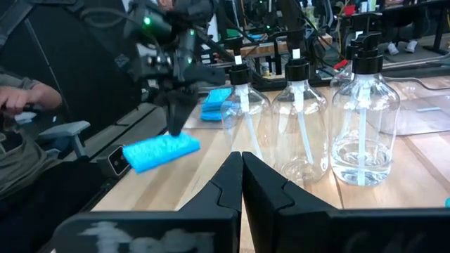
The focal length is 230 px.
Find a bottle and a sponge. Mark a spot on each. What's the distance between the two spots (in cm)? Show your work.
Bottle: at (366, 100), depth ≈ 25.8 cm
Sponge: at (152, 152), depth ≈ 34.4 cm
Gap in the image plane ≈ 27.9 cm
Depth gap = 34.4 − 25.8 = 8.6 cm
Straight-line distance = √(gap in the image plane² + depth gap²) = √(27.9² + 8.6²) = 29.2 cm
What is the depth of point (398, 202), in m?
0.27
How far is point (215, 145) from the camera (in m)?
0.46
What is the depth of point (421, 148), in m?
0.35
